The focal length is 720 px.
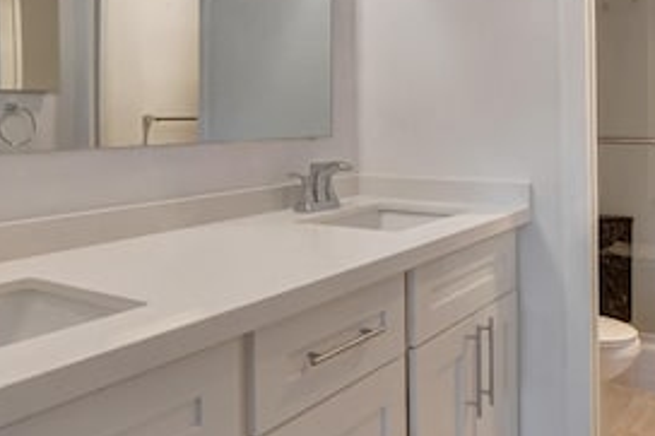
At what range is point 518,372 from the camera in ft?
6.49

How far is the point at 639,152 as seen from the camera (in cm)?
332

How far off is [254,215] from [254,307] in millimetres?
881

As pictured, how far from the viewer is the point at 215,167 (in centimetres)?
181

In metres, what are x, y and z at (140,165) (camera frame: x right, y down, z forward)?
(-0.42, -0.13, 1.63)

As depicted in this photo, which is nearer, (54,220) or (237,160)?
(54,220)

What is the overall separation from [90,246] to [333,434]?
628 millimetres

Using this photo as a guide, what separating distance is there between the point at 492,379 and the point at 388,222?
529 millimetres

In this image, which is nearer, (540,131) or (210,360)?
(210,360)

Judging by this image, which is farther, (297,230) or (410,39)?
(410,39)

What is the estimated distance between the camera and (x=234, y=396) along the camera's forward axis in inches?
41.3

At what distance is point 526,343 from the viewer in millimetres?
1975

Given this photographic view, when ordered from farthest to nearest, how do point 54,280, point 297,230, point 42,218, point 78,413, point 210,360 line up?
point 297,230 → point 42,218 → point 54,280 → point 210,360 → point 78,413

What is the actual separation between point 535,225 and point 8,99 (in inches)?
51.8

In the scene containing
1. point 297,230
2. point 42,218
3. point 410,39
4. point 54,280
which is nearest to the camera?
point 54,280

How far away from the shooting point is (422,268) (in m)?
1.49

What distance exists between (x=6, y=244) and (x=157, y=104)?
1.51 feet

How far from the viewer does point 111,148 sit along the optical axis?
5.07ft

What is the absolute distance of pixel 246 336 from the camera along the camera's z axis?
106cm

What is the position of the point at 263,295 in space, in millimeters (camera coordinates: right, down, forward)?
(-90, 107, 1065)

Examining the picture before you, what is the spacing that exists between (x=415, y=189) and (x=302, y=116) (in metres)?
0.40

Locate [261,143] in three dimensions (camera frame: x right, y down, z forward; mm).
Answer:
(-175, -208, 1928)

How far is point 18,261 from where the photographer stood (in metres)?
1.37
